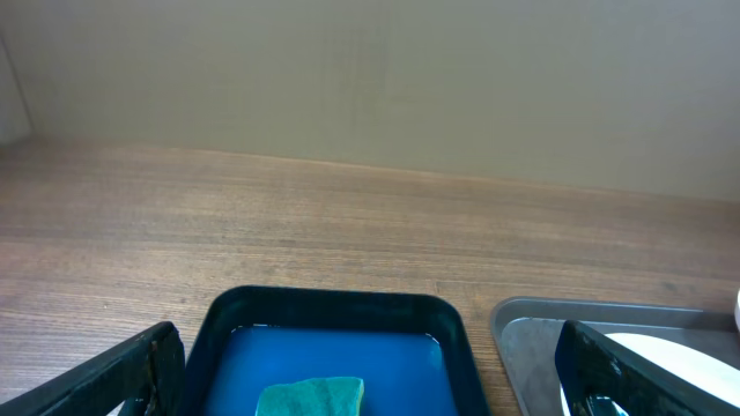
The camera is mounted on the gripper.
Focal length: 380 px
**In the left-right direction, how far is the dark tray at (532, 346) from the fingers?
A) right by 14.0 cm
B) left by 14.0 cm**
A

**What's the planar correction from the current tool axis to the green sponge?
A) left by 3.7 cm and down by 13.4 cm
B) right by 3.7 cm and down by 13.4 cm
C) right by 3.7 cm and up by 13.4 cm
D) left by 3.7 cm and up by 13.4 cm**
A

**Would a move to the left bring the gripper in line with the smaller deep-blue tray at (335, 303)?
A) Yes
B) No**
A

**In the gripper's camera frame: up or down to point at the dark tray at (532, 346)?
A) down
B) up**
A

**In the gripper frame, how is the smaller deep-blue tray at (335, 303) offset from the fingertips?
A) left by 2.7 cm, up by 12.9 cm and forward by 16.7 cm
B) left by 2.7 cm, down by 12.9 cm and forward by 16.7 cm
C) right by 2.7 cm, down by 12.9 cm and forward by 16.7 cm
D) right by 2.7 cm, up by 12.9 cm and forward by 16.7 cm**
B

